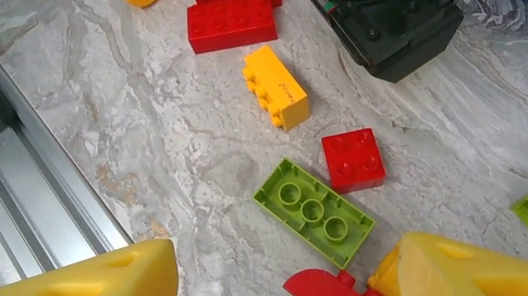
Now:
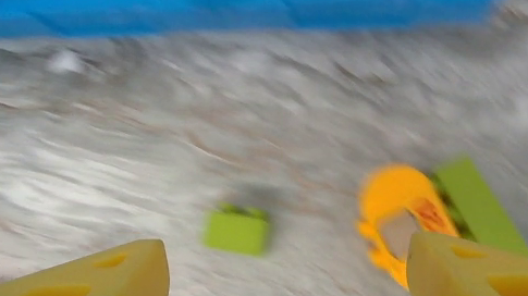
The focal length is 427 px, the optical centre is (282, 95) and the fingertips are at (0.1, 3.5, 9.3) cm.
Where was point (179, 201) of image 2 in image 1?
[494, 153]
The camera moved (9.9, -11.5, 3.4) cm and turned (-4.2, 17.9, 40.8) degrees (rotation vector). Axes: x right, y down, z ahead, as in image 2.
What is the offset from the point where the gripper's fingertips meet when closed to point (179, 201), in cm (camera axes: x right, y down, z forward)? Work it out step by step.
Match in image 1: (494, 153)
Lens distortion: small
With the camera's turn undone = (494, 153) rotated by (4.2, -17.9, -40.8) degrees = (334, 25)
Parallax in y = 25 - 201 = -176 px
Pixels from centre = 25 - 95 = -70 px
Depth = (focal length * move down - pixels from centre * move ahead) / parallax = (427 * (-11.5) - (-70) * 3.4) / (-176) = (-4910.5 - (-238)) / (-176) = -4672.5 / (-176) = 26.5 cm
Right of the camera: about -6.5 cm
Down from the camera: about 6.7 cm
Offset = (right, down, depth) - fingertips = (-6.5, 6.7, 26.5) - (0.1, 3.5, 9.3) = (-6.6, 3.2, 17.2) cm
Between the fingers? no
